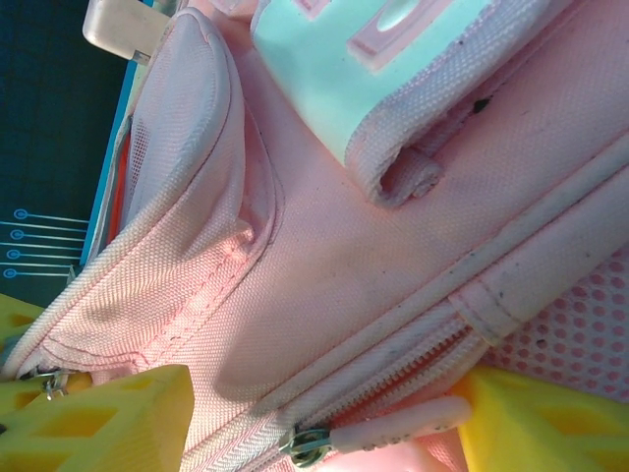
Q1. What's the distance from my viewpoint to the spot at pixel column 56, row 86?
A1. about 56.5 centimetres

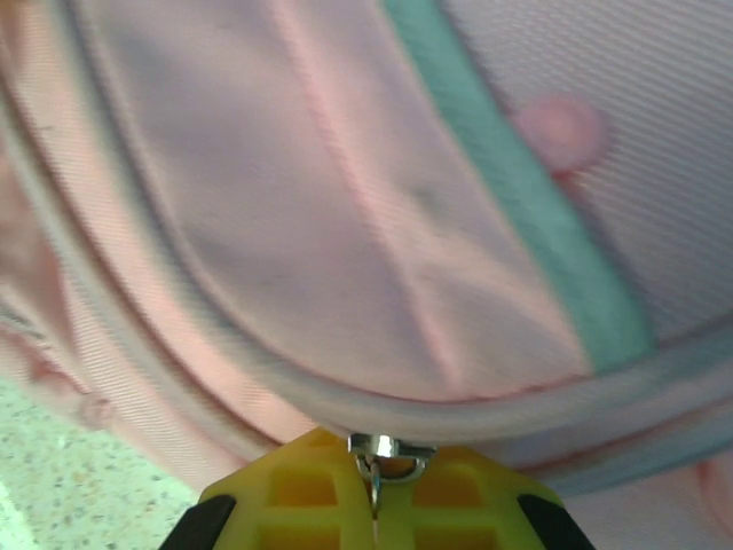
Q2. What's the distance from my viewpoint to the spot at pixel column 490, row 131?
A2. about 7.1 centimetres

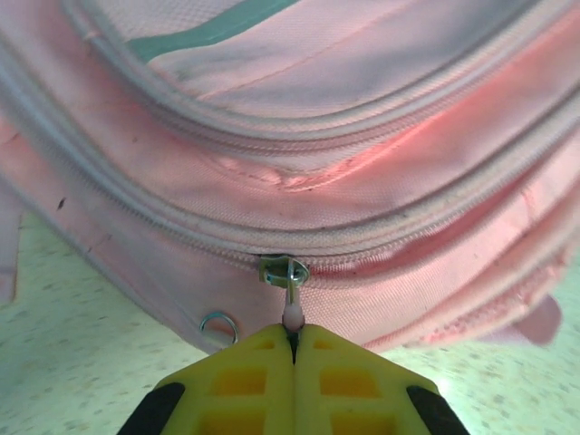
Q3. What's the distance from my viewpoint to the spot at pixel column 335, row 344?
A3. about 7.9 centimetres

